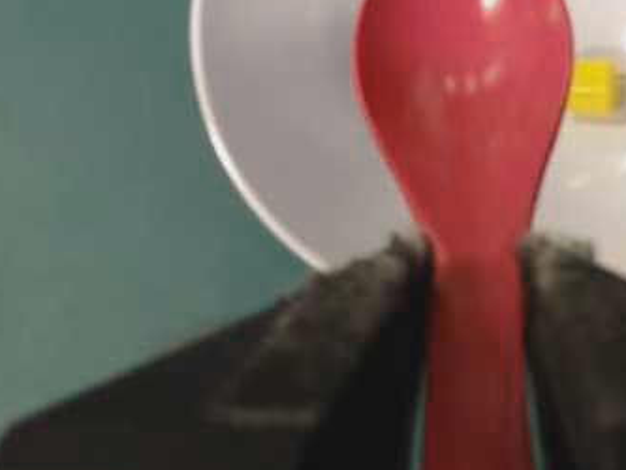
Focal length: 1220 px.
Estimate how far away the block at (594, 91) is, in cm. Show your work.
Physical size ≈ 1.5 cm
Edge pixels: (594, 59), (594, 117)
Size in pixels = 117 - 59 = 58 px
Distance = focal length * physical size / size in pixels = 1220 * 1.5 / 58 = 31.6 cm
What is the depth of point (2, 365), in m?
0.321
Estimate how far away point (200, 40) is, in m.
0.279
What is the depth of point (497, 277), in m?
0.163
